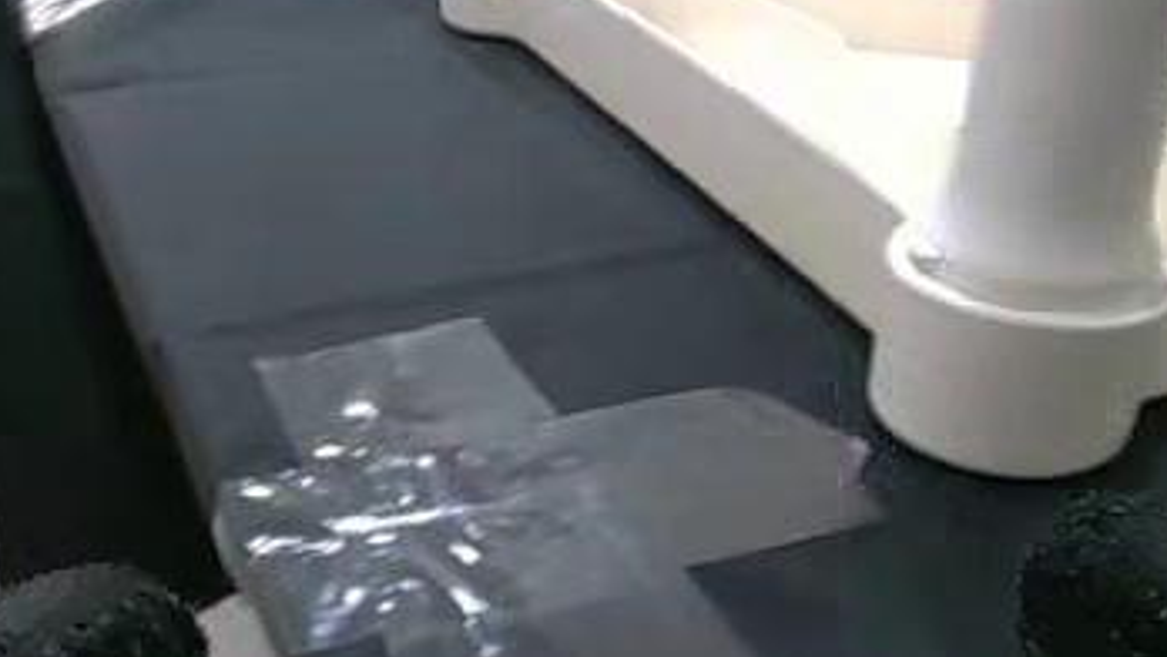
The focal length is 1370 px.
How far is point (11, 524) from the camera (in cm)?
93.1
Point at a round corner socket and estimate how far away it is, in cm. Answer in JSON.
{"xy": [1004, 390], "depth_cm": 26.2}
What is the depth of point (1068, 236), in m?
0.252
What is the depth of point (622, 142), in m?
0.431
